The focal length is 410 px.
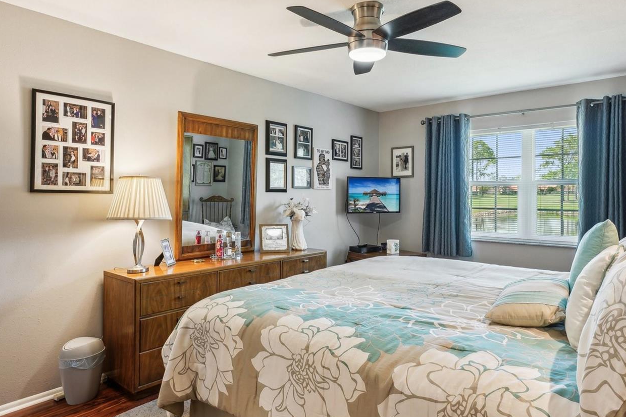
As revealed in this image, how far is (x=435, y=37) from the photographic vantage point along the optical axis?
9.62 feet

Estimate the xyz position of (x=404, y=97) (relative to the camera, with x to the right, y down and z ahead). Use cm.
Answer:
(110, -134, 481)

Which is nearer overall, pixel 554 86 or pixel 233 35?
pixel 233 35

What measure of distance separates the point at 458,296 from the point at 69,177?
2654 mm

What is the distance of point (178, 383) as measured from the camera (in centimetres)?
200

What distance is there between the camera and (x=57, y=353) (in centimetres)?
287

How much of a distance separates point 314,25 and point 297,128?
1805 mm

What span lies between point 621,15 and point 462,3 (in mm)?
1096

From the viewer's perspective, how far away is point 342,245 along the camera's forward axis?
17.0 ft

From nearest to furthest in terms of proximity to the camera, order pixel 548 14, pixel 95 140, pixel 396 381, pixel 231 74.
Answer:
pixel 396 381
pixel 548 14
pixel 95 140
pixel 231 74

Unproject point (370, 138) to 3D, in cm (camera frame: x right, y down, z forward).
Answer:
(80, -98, 554)

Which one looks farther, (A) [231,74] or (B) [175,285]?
(A) [231,74]

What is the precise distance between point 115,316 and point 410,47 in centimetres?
270

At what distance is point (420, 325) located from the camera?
67.6 inches

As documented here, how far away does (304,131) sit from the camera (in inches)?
181

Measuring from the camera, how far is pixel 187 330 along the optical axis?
2.07 meters

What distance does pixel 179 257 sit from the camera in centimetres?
348

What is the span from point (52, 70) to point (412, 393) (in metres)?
2.96

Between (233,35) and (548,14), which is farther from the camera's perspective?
(233,35)

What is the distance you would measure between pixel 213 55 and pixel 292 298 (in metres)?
2.36

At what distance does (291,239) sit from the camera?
4240 mm

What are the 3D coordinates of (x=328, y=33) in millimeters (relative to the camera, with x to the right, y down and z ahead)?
(118, -1286, 2922)

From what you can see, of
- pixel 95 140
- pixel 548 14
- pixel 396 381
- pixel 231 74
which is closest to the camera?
pixel 396 381
